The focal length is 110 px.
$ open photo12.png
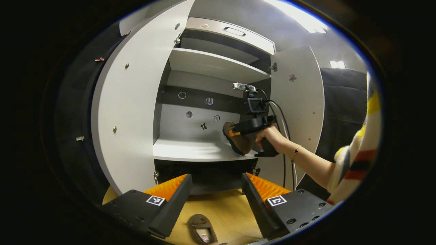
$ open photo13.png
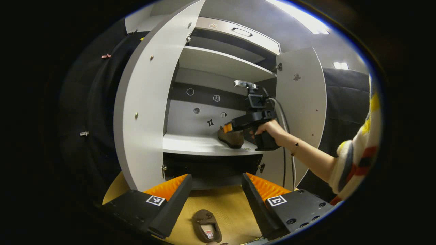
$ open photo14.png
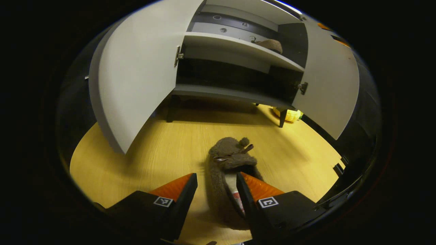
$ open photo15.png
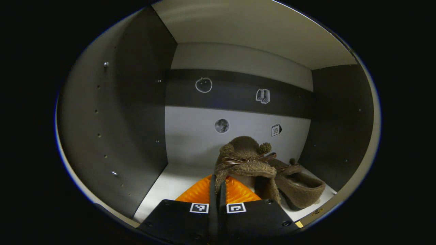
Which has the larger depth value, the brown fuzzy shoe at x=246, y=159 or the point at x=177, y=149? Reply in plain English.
The point at x=177, y=149 sits farther back.
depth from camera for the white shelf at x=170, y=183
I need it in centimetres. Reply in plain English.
22.8 cm from the camera.
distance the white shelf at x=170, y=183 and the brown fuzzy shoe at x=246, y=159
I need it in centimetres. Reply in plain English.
About 22.5 cm apart.
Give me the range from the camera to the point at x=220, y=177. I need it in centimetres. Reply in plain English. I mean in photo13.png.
Its depth is about 49.8 cm.
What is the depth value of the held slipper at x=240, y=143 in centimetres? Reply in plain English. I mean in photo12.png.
Around 44.1 cm.
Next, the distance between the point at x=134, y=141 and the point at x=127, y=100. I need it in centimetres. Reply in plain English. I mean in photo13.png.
Close to 7.0 cm.
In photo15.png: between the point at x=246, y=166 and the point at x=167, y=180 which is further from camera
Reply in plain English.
I think the point at x=167, y=180.
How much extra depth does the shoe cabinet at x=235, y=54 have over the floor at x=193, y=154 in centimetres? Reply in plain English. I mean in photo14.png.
Something like 20.2 cm.
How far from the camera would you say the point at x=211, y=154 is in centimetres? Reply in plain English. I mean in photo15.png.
The camera is 31.6 cm from the point at x=211, y=154.
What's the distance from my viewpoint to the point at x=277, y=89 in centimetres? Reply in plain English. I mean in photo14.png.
Approximately 48.9 cm.
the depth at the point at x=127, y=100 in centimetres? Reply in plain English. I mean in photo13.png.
It's about 9.0 cm away.
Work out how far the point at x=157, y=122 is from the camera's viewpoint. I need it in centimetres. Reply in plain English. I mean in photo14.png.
It's 34.2 cm away.
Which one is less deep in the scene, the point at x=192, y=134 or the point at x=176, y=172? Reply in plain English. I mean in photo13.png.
The point at x=176, y=172 is closer.
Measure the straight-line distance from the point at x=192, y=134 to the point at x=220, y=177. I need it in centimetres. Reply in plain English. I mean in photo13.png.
Looks like 31.7 cm.
